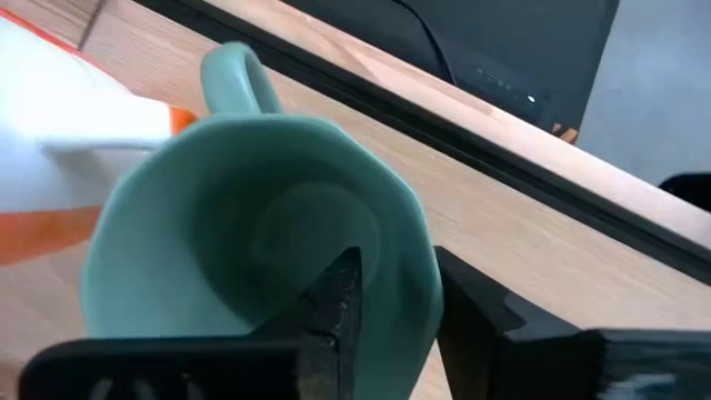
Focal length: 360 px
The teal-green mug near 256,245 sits 15 cm from the camera.
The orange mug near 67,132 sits 10 cm from the camera.
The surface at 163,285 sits 11 cm from the camera.
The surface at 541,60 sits 73 cm from the camera.
